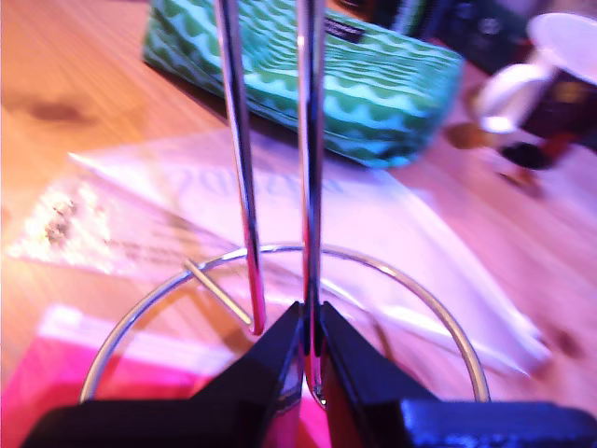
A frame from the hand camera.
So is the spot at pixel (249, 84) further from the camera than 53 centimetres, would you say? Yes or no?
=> No
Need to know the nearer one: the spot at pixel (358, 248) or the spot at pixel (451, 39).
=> The spot at pixel (358, 248)
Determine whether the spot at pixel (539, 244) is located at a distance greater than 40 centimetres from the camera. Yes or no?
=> No
